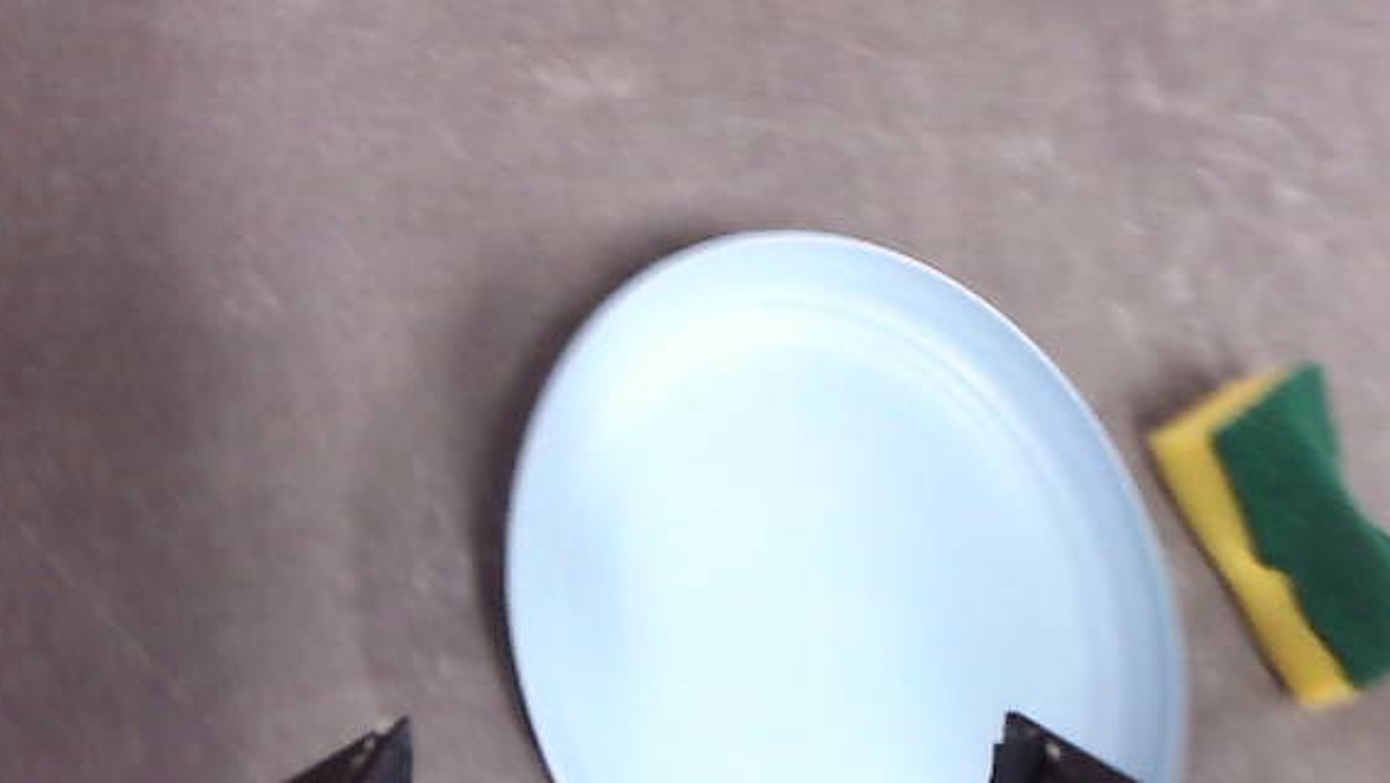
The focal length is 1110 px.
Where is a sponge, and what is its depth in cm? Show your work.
Pixel: (1337, 600)
Opposite edges: (1220, 389), (1388, 673)
Span in pixels = √((1388 − 1220)² + (673 − 389)²) = 330 px
Physical span ≈ 10.4 cm
Distance from the camera = focal length × physical span ÷ span in pixels = 1110 × 10.4 ÷ 330 = 35.0 cm
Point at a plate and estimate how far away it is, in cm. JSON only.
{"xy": [825, 527], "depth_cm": 30.6}
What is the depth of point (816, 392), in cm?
31.5
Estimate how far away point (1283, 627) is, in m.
0.360
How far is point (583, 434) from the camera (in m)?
0.270
